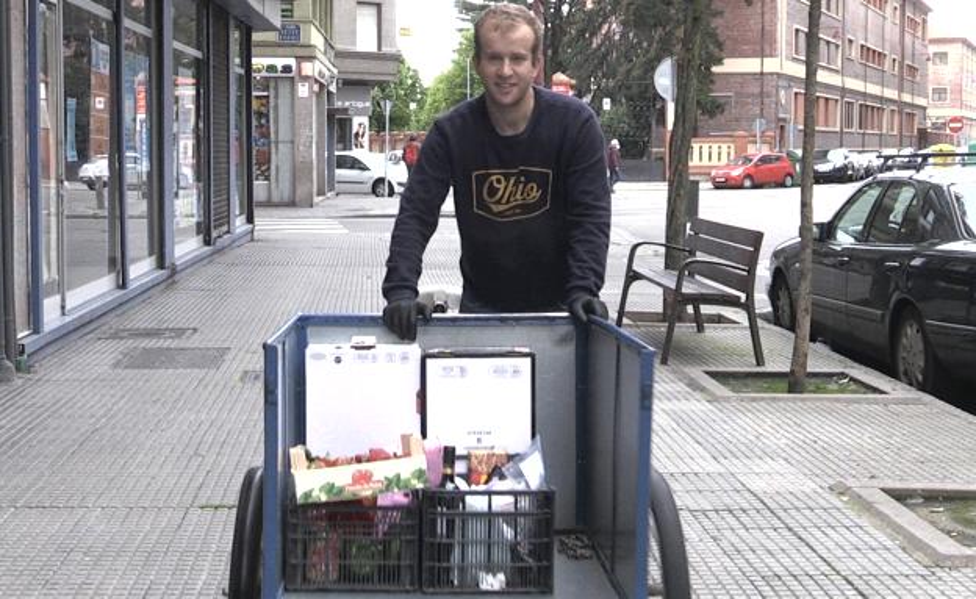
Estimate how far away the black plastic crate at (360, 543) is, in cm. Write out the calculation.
Edge pixels: (285, 542), (418, 542)
Actual size ≈ 34.6 cm
Size in pixels = 418 - 285 = 133 px
Focal length ≈ 1270 px
Distance from the camera = focal length * actual size / size in pixels = 1270 * 34.6 / 133 = 330.4 cm
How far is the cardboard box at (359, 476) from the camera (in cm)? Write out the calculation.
Edge pixels: (294, 487), (425, 473)
Actual size ≈ 33.8 cm
Size in pixels = sqrt((425 - 294)^2 + (487 - 473)^2) = 132 px
Distance from the camera = focal length * actual size / size in pixels = 1270 * 33.8 / 132 = 325.2 cm
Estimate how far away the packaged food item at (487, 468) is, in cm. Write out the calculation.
Edge pixels: (469, 459), (509, 459)
Actual size ≈ 11.0 cm
Size in pixels = 509 - 469 = 40 px
Distance from the camera = focal length * actual size / size in pixels = 1270 * 11.0 / 40 = 349.2 cm
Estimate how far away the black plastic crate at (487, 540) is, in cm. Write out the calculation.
Edge pixels: (420, 544), (553, 544)
Actual size ≈ 34.3 cm
Size in pixels = 553 - 420 = 133 px
Distance from the camera = focal length * actual size / size in pixels = 1270 * 34.3 / 133 = 327.5 cm
